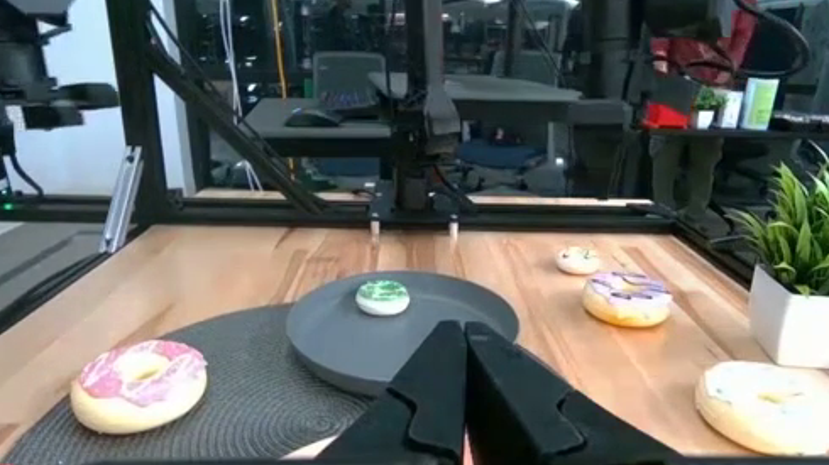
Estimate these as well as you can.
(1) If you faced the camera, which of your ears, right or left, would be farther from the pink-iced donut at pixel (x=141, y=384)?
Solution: left
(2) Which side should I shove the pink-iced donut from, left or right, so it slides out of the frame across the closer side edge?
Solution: right
